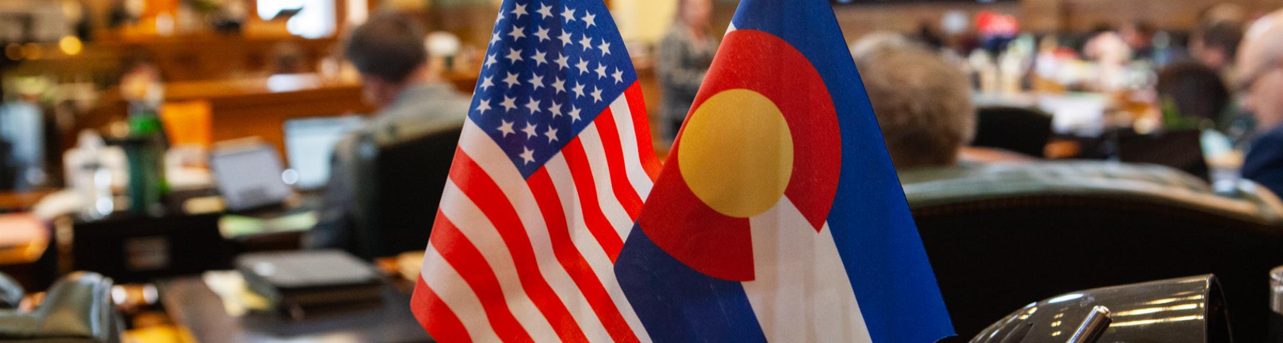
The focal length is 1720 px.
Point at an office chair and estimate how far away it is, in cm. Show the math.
Pixel: (402, 192)
Edge pixels: (363, 257), (444, 126)
Apparent size = √((444 − 363)² + (257 − 126)²) = 154 px
True size ≈ 37.4 cm
Depth = focal length × true size ÷ apparent size = 1720 × 37.4 ÷ 154 = 417.7 cm
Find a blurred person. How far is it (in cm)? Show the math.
Pixel: (396, 114)
Edge pixels: (329, 247), (418, 24)
Apparent size = √((418 − 329)² + (247 − 24)²) = 240 px
True size ≈ 63.9 cm
Depth = focal length × true size ÷ apparent size = 1720 × 63.9 ÷ 240 = 457.9 cm
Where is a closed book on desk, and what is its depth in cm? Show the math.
Pixel: (311, 279)
Edge pixels: (236, 268), (381, 286)
Apparent size = √((381 − 236)² + (286 − 268)²) = 146 px
True size ≈ 28.2 cm
Depth = focal length × true size ÷ apparent size = 1720 × 28.2 ÷ 146 = 332.2 cm
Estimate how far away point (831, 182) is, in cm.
236.9
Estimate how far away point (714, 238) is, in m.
2.35
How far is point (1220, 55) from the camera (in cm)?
670.1
